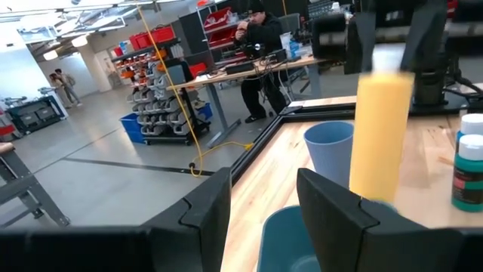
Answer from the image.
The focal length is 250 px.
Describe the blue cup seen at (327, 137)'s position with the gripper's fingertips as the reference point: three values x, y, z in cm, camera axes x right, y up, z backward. (13.6, 2.1, -31.3)
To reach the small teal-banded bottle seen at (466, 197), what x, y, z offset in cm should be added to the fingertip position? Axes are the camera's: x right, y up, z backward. (27.6, -5.7, -20.1)
